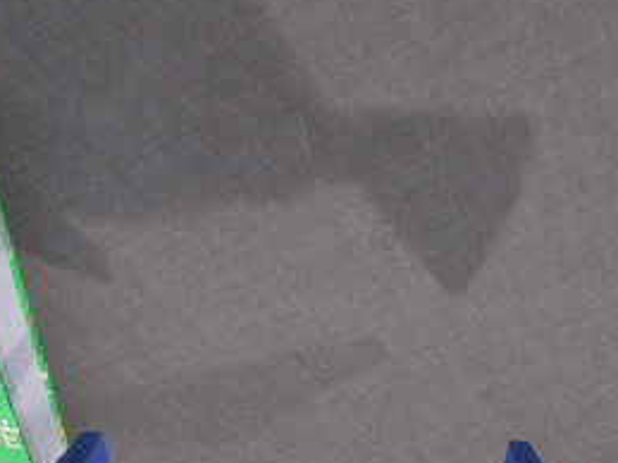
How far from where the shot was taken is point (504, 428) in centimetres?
17.6

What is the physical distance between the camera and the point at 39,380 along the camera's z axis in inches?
6.92

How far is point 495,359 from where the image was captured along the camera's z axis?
161 millimetres

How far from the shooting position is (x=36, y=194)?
14.4cm

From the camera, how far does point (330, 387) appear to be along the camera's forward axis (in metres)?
0.172

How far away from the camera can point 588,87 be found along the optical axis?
0.118 meters
